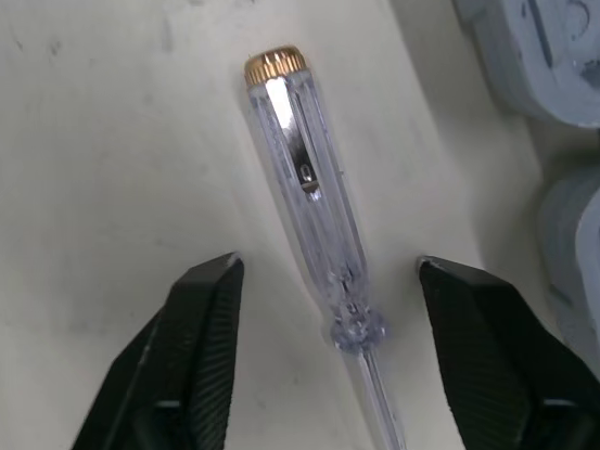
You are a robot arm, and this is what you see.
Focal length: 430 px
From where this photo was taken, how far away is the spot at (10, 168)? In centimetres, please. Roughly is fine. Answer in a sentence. The estimated depth of the spot at (10, 168) from the camera is 9 cm.
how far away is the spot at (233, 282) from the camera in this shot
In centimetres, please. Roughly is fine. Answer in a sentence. The spot at (233, 282) is at a depth of 10 cm.
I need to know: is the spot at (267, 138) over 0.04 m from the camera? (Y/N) Y
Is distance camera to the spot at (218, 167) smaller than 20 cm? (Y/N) Y
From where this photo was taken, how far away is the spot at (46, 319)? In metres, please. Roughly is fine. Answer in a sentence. The z-distance from the camera to the spot at (46, 319) is 0.10 m.
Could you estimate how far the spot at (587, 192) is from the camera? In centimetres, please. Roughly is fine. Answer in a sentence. From the lens, the spot at (587, 192) is about 8 cm away.
